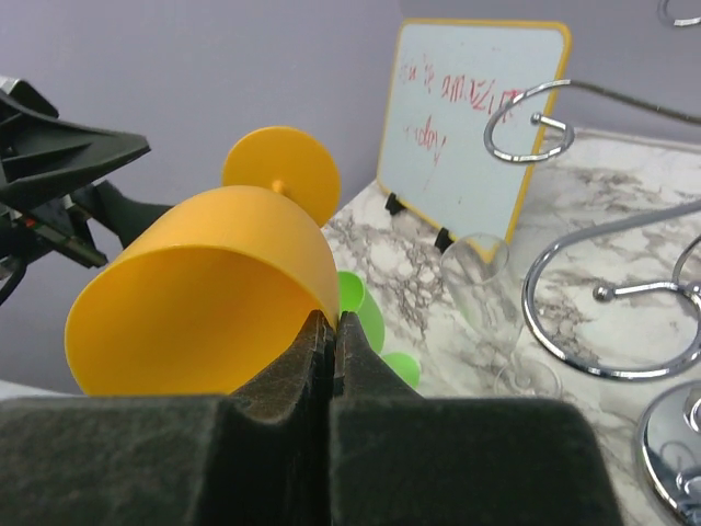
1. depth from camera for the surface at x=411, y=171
~0.701 m
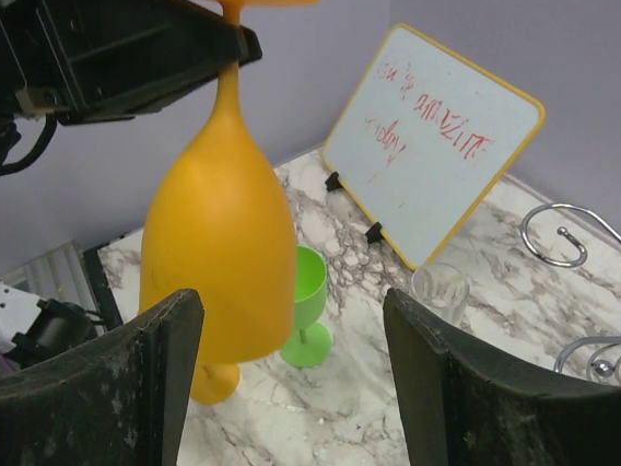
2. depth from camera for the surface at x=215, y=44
~0.183 m
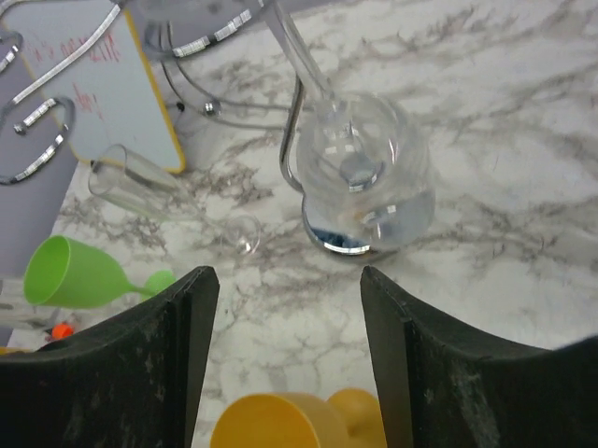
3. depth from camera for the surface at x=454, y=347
~0.065 m
